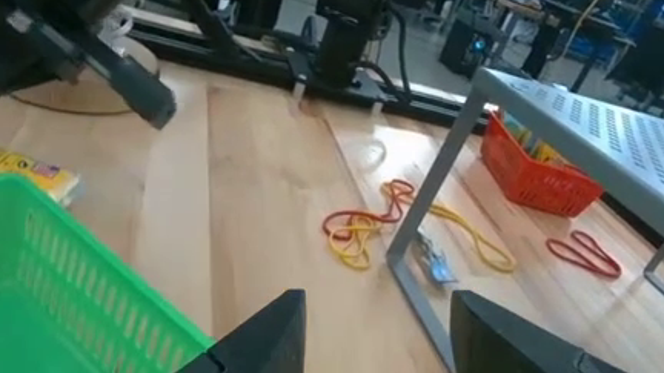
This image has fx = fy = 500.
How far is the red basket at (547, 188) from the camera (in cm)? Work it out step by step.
Physical span ≈ 14.2 cm
Edges: (482, 144), (581, 210)
Span in the image = √((581 − 482)² + (210 − 144)²) = 119 px
Distance = focal length × physical span / span in the image = 500 × 14.2 / 119 = 59.7 cm
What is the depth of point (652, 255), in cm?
58.2
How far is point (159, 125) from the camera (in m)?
0.283
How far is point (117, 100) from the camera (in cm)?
42.4
